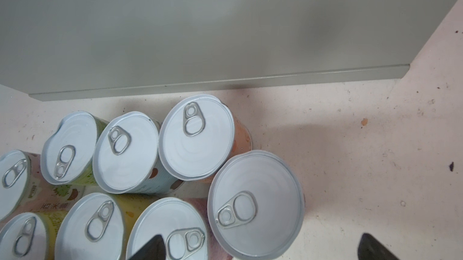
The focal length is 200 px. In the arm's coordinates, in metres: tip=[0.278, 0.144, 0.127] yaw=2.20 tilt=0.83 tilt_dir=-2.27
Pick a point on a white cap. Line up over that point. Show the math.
White cap: pixel (196, 134)
Spot straight below the gripper: (276, 231)
Offset right in the image ~ -0.069 m
Offset up in the image ~ 0.073 m
Image right, in the arm's axes = (cos(yaw), sin(yaw)) = (cos(2.20), sin(2.20)) = (-0.589, 0.808)
Image up, in the arm's axes = (-sin(yaw), cos(yaw)) = (-0.808, -0.589)
Move = offset right * image right + offset up * image up = -0.069 * (-0.589, 0.808) + 0.073 * (-0.808, -0.589) = (-0.018, -0.099) m
Target = tip + move = (0.278, 0.144) + (-0.018, -0.099) = (0.260, 0.045) m
Length of the move = sqrt((-0.018)**2 + (-0.099)**2) = 0.101 m
Lined up before the move (within 0.02 m)? 0.101 >= 0.02, so no
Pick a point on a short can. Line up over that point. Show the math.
Short can: pixel (69, 147)
Spot straight below the gripper: (276, 231)
Offset right in the image ~ -0.220 m
Offset up in the image ~ 0.072 m
Image right, in the arm's axes = (cos(yaw), sin(yaw)) = (cos(2.20), sin(2.20)) = (-0.589, 0.808)
Image up, in the arm's axes = (-sin(yaw), cos(yaw)) = (-0.808, -0.589)
Move = offset right * image right + offset up * image up = -0.220 * (-0.589, 0.808) + 0.072 * (-0.808, -0.589) = (0.071, -0.220) m
Target = tip + move = (0.278, 0.144) + (0.071, -0.220) = (0.349, -0.076) m
Length of the move = sqrt(0.071**2 + (-0.220)**2) = 0.231 m
Lined up before the move (within 0.02 m)? 0.231 >= 0.02, so no
